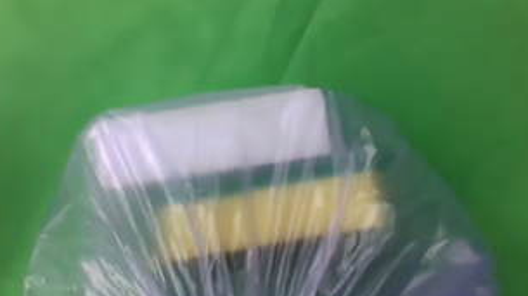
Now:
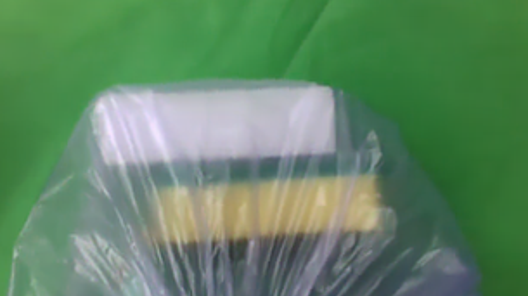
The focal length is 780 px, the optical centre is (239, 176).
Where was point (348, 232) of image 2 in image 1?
[349, 232]
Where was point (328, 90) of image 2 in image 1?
[317, 92]
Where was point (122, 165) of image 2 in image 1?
[118, 188]
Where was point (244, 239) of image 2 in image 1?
[242, 249]
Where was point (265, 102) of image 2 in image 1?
[254, 111]
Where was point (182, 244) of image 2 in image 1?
[182, 261]
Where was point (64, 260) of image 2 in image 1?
[74, 287]
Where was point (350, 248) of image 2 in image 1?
[352, 247]
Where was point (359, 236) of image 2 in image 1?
[359, 234]
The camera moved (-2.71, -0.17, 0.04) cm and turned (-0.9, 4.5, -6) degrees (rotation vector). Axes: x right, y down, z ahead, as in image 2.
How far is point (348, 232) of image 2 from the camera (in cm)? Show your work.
Match in image 1: (349, 232)
Lens distortion: small
With the camera's turn undone = (349, 232) rotated by (0.9, -4.5, 6) degrees = (281, 227)
Shift in x = 281 - 348 = -67 px
Pixels from centre = 281 - 239 = 42 px
Depth = (focal length · move right - pixels from centre · move ahead) / shift = (780 · (-2.71) - 42 · 0.04) / (-67) = (-2113.8 - 1.68) / (-67) = -2115.48 / (-67) = 31.6 cm
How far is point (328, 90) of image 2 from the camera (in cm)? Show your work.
Match in image 1: (317, 92)
Lens distortion: small
With the camera's turn undone = (317, 92) rotated by (0.9, -4.5, 6) degrees = (265, 85)
Shift in x = 265 - 328 = -63 px
Pixels from centre = 265 - 239 = 26 px
Depth = (focal length · move right - pixels from centre · move ahead) / shift = (780 · (-2.71) - 26 · 0.04) / (-63) = (-2113.8 - 1.04) / (-63) = -2114.84 / (-63) = 33.6 cm
